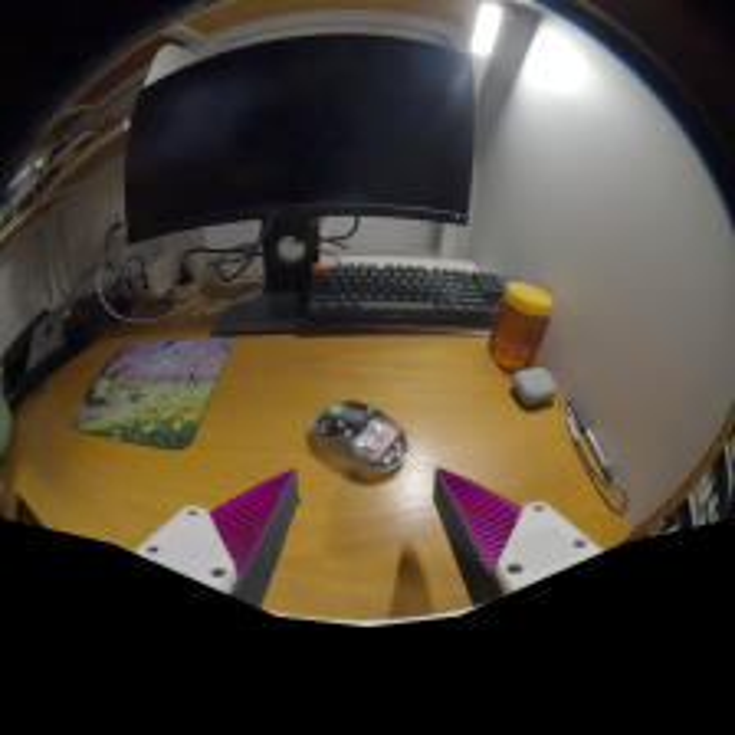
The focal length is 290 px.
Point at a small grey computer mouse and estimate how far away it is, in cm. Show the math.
Position in the image: (362, 431)
Edges: (318, 415), (406, 452)
Apparent size = sqrt((406 - 318)^2 + (452 - 415)^2) = 95 px
Physical size: about 9.4 cm
Distance from the camera = focal length * physical size / apparent size = 290 * 9.4 / 95 = 28.7 cm
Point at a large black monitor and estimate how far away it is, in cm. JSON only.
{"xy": [287, 132], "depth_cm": 27.6}
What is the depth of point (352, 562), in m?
0.191
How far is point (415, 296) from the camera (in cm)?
44.3
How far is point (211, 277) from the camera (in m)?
0.583
